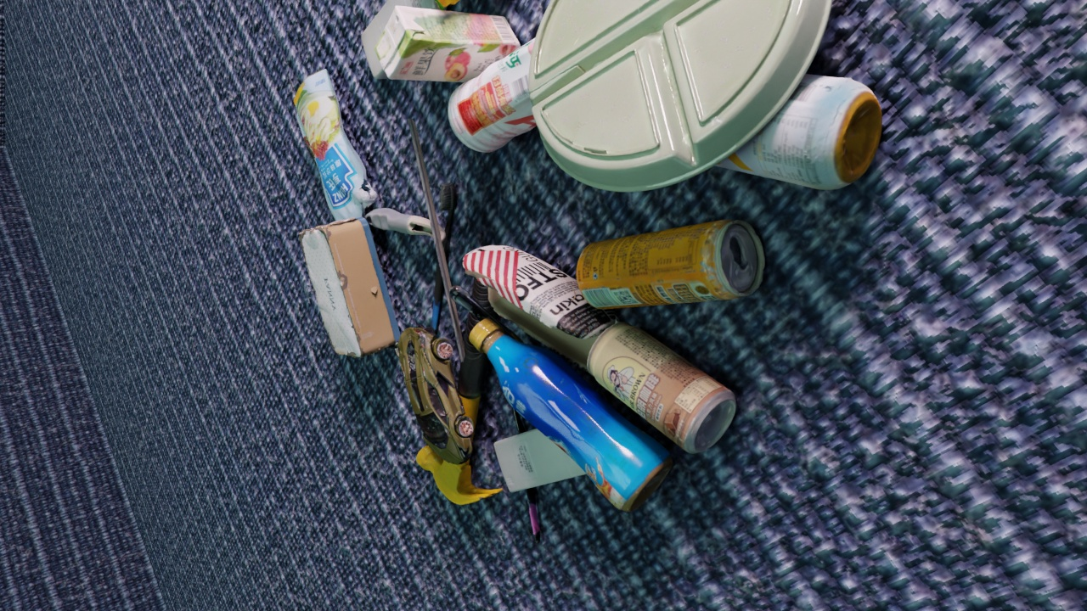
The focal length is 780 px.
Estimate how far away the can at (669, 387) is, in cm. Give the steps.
Edges: (595, 340), (724, 431)
True span parallel to the image plane ≈ 12.8 cm
Apparent span = √((724 − 595)² + (431 − 340)²) = 158 px
Distance = focal length × true span ÷ apparent span = 780 × 12.8 ÷ 158 = 63.2 cm
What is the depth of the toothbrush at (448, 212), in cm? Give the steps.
Edges: (449, 183), (438, 333)
True span parallel to the image plane ≈ 16.8 cm
Apparent span = √((449 − 438)² + (333 − 183)²) = 150 px
Distance = focal length × true span ÷ apparent span = 780 × 16.8 ÷ 150 = 87.4 cm
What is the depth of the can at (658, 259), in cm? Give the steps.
Edges: (575, 272), (764, 256)
True span parallel to the image plane ≈ 14.7 cm
Apparent span = √((764 − 575)² + (272 − 256)²) = 190 px
Distance = focal length × true span ÷ apparent span = 780 × 14.7 ÷ 190 = 60.3 cm
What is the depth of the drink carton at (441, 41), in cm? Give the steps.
Edges: (362, 37), (519, 46)
True span parallel to the image plane ≈ 14.2 cm
Apparent span = √((519 − 362)² + (46 − 37)²) = 157 px
Distance = focal length × true span ÷ apparent span = 780 × 14.2 ÷ 157 = 70.5 cm
